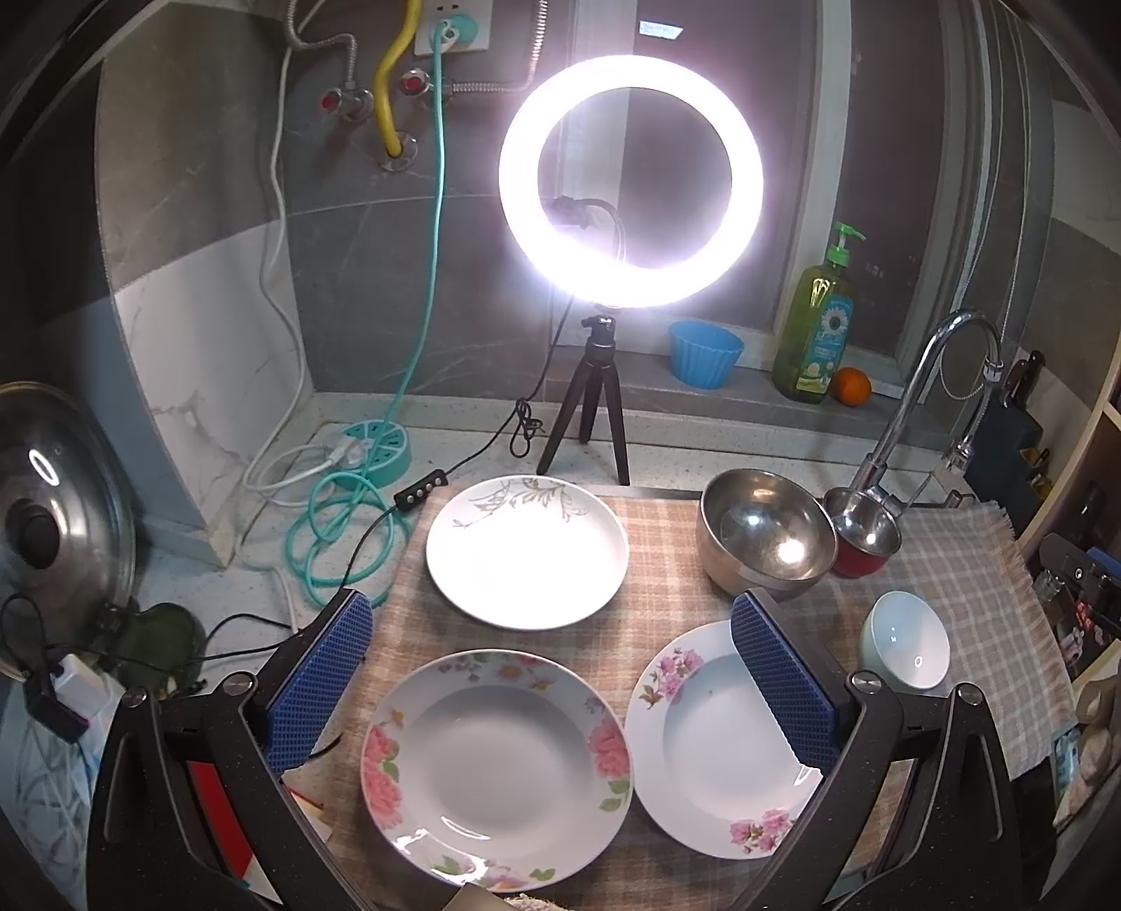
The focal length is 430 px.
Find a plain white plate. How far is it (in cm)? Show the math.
Location: (527, 551)
Opposite edges: (425, 553), (628, 553)
Size in pixels = 628 - 425 = 203 px
True size ≈ 18.0 cm
Depth = focal length · true size / size in pixels = 430 · 18.0 / 203 = 38.1 cm
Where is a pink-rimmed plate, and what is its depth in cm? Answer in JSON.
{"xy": [496, 764], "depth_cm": 24.7}
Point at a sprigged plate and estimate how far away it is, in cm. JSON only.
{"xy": [708, 736], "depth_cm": 26.4}
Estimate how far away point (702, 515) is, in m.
0.36
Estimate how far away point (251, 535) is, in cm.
41.7
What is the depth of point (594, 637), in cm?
33.6
